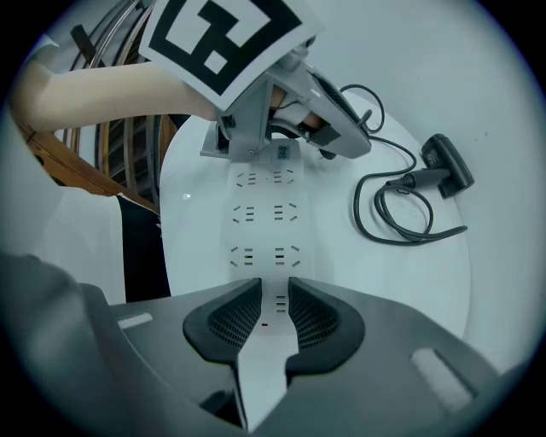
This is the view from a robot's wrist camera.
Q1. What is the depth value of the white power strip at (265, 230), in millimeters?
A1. Close to 126 mm.

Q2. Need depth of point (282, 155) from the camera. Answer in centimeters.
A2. Looks like 15 cm.

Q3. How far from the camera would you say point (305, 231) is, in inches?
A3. Approximately 5 in.

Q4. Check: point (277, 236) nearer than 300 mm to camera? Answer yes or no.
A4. Yes

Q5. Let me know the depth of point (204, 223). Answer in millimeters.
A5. Its depth is about 155 mm.

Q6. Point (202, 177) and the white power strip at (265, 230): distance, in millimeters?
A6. Close to 138 mm.

